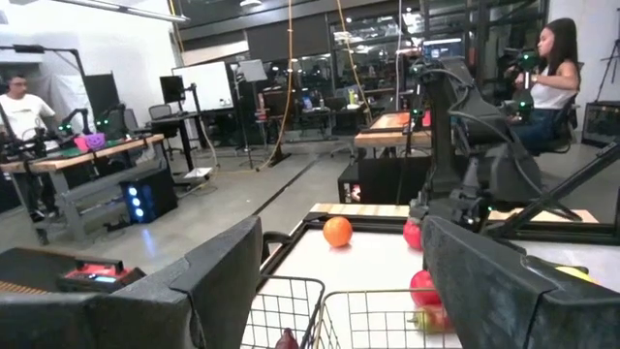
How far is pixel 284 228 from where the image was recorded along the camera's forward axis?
270.9cm

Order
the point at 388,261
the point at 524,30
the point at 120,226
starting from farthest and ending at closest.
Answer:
the point at 524,30, the point at 120,226, the point at 388,261

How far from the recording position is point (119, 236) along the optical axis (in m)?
2.975

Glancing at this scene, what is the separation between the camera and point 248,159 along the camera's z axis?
5.057 meters

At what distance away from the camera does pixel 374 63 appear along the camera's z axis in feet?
14.934

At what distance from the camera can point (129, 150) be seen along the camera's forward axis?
3.421 m

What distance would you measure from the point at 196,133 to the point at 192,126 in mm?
130

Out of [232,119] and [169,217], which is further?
[232,119]

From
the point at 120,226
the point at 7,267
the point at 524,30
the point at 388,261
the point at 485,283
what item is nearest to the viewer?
the point at 485,283

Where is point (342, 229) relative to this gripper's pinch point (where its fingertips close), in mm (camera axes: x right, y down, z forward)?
(62, 109, 667)

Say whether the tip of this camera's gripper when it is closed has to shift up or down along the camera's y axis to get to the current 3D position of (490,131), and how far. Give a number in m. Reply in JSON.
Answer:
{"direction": "up", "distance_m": 0.091}

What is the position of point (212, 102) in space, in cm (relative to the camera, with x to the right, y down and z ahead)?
(-155.5, -116.2, 484.1)

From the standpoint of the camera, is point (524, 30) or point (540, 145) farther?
point (524, 30)

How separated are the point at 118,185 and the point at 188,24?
3121 millimetres

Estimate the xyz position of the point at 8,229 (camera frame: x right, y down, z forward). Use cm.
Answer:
(-341.3, 58.0, 347.5)

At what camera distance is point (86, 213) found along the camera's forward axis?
2.919 metres

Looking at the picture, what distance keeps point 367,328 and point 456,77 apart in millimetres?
489

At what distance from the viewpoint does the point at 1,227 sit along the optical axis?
3.560 m

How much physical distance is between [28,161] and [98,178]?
20.97 inches

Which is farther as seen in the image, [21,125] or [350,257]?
[21,125]

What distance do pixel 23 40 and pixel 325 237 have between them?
457.0 centimetres

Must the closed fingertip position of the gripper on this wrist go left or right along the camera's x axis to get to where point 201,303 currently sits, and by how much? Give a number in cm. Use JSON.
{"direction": "left", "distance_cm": 3.2}

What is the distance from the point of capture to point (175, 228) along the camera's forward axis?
117.78 inches

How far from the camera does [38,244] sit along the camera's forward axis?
2.984 meters

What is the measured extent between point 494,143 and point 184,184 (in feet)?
13.436

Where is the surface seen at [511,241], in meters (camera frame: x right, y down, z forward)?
(0.460, 0.150, 0.723)

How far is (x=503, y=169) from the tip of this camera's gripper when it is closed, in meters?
0.406
